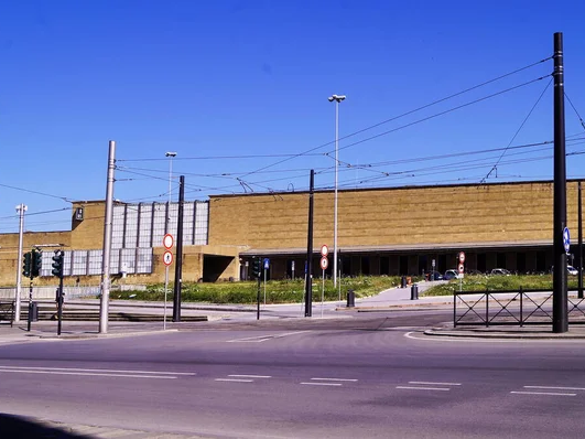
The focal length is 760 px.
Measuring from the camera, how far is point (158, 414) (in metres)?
11.2

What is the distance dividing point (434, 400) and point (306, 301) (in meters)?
28.5

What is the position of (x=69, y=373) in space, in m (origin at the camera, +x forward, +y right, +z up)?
(16.70, -4.89, -3.38)

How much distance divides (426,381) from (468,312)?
703 inches

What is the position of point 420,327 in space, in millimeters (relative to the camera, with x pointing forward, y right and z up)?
(27898, 4704, -3955)

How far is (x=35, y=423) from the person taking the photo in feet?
33.0

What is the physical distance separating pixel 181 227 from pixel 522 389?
28050mm

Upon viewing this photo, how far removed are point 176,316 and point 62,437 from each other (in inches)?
1158

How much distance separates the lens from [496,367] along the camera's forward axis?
14.6 meters

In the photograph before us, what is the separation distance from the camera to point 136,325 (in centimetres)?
3817

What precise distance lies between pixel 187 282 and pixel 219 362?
62.4m

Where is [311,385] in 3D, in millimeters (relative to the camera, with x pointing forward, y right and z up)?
(13381, 330, -2926)

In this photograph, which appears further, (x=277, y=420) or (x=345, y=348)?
(x=345, y=348)

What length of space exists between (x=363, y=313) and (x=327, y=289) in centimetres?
1655

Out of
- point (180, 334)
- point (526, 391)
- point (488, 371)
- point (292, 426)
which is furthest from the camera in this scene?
point (180, 334)

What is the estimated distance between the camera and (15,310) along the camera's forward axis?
41.7 meters

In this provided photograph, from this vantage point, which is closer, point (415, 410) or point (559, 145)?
point (415, 410)

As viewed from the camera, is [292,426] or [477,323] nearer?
[292,426]

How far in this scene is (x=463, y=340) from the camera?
21210 millimetres

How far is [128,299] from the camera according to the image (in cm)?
6495

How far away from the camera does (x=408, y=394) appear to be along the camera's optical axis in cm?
1192

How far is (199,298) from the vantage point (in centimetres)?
6013

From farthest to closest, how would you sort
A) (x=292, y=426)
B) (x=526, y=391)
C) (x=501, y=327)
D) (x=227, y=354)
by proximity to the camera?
(x=501, y=327)
(x=227, y=354)
(x=526, y=391)
(x=292, y=426)
